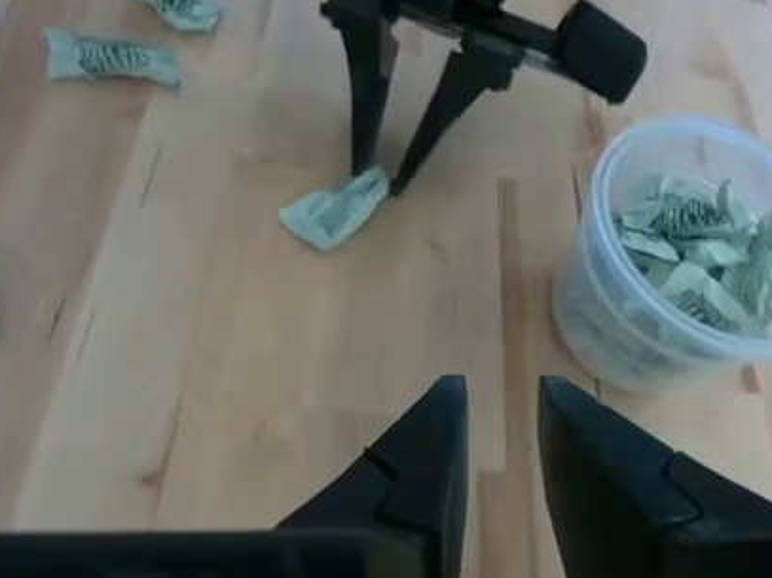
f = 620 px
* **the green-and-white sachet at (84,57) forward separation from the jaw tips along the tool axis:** 221 mm.
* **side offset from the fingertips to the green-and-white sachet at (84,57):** 191 mm to the left.
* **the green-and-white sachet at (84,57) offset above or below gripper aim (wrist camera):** 62 mm up.
